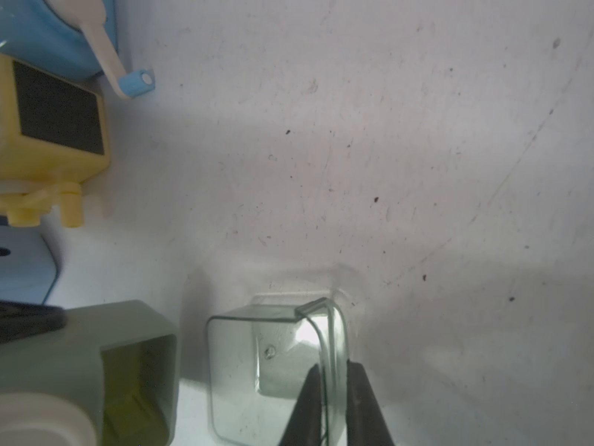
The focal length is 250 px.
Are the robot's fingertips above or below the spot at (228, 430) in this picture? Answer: Above.
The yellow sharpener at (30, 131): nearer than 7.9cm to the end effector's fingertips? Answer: No.
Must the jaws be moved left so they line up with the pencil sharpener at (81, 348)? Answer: Yes.
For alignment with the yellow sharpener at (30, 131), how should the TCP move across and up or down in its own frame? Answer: 16.2cm left; 7.1cm up.
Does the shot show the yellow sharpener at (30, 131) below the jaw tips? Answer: No.
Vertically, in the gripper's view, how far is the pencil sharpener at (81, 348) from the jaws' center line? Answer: 0.6cm up.
